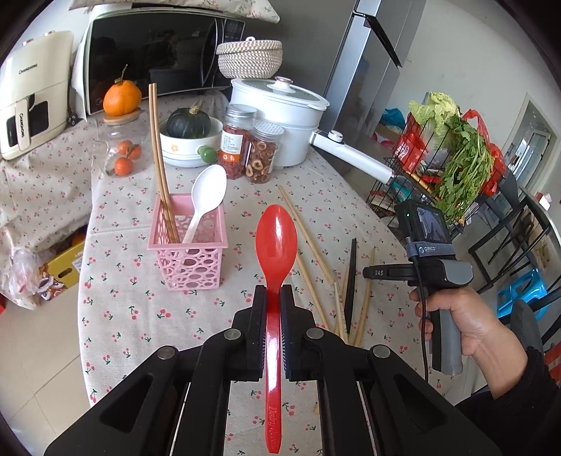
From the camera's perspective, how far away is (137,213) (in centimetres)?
31.1

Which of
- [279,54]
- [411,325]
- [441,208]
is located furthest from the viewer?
[279,54]

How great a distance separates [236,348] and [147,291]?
0.754ft

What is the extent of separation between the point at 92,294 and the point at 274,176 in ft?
1.389

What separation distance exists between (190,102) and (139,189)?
1.282 feet

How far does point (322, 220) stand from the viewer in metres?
0.418

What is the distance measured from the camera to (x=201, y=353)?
61 millimetres

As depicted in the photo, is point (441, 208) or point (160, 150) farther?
point (441, 208)

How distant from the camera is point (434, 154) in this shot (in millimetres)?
404

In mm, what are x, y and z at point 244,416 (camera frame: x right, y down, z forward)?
(-31, 193, 169)

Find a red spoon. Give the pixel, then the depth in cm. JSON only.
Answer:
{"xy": [274, 246], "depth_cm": 12.9}

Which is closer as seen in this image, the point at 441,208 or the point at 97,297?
the point at 97,297

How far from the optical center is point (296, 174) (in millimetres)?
509

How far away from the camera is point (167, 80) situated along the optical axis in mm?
405

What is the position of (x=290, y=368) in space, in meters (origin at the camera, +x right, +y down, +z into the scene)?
(0.005, 0.043, 0.061)

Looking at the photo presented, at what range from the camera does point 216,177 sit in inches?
8.45

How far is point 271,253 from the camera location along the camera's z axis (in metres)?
0.128

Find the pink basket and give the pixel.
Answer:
(187, 242)

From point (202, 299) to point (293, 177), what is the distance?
0.354 m
